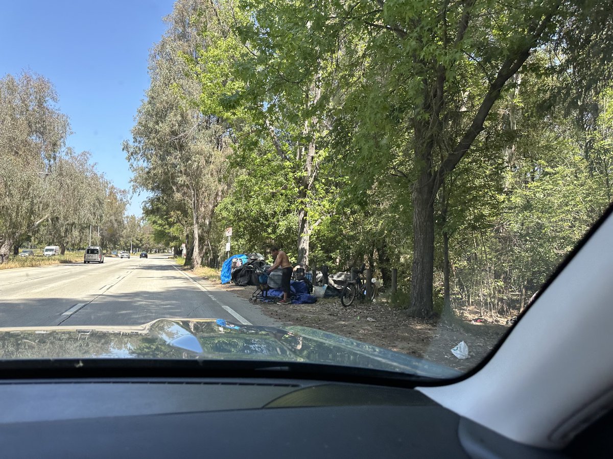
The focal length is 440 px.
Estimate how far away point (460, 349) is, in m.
5.797
